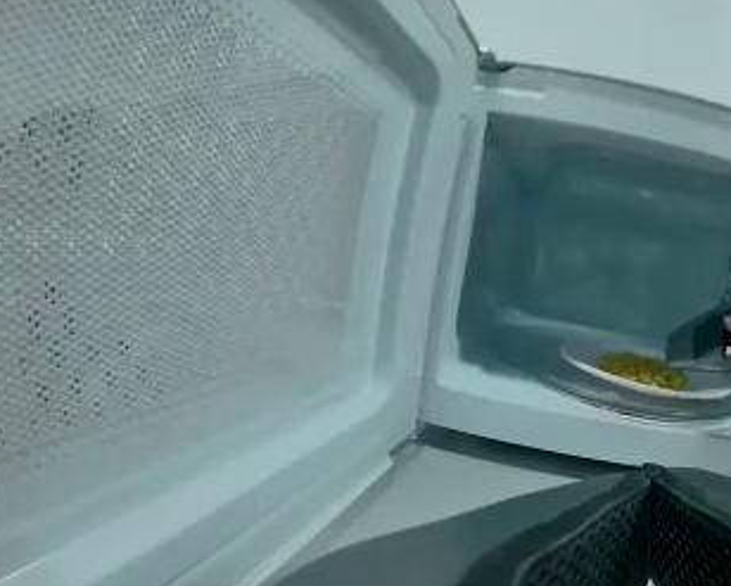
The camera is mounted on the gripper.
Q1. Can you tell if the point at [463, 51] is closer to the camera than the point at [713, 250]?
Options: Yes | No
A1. Yes

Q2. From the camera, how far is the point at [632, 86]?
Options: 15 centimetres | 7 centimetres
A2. 15 centimetres

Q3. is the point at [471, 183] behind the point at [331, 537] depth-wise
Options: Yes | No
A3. Yes

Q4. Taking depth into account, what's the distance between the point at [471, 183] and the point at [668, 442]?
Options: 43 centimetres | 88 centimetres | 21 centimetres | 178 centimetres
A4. 21 centimetres

